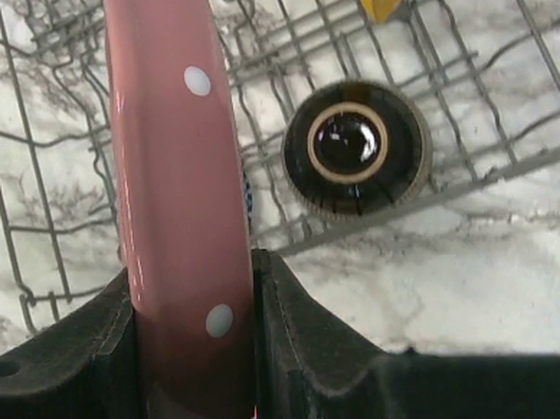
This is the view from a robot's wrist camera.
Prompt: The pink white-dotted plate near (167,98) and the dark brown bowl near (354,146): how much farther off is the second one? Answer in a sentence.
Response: How much farther the dark brown bowl near (354,146) is than the pink white-dotted plate near (167,98) from the camera: 266 mm.

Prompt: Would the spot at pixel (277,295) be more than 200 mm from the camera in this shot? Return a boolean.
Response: false

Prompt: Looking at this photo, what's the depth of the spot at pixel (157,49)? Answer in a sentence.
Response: The camera is separated from the spot at pixel (157,49) by 115 mm.

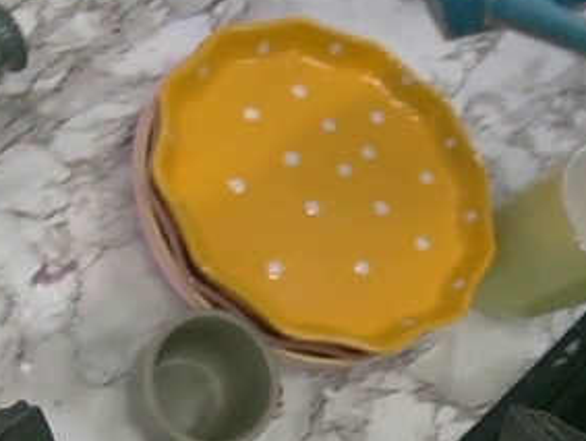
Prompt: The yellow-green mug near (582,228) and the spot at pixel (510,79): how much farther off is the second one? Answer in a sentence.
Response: How much farther the spot at pixel (510,79) is than the yellow-green mug near (582,228) from the camera: 162 mm.

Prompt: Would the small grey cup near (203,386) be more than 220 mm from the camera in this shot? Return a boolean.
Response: true

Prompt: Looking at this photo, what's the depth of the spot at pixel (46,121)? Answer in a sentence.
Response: The camera is separated from the spot at pixel (46,121) by 438 mm.

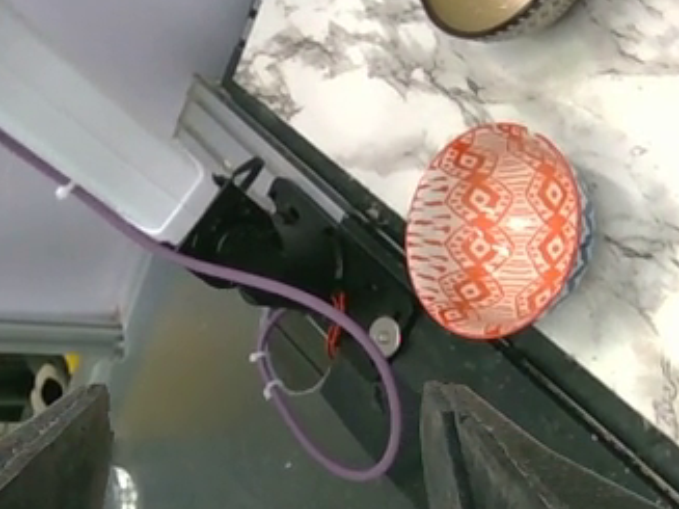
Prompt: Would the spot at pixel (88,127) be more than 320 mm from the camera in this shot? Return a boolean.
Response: true

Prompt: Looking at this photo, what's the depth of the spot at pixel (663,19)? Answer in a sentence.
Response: The camera is separated from the spot at pixel (663,19) by 444 mm.

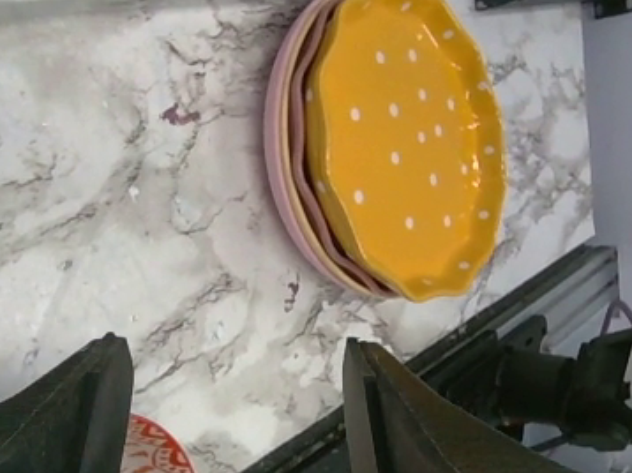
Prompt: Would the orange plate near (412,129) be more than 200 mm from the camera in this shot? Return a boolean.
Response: true

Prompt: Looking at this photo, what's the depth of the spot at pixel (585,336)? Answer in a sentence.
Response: The camera is separated from the spot at pixel (585,336) by 818 mm.

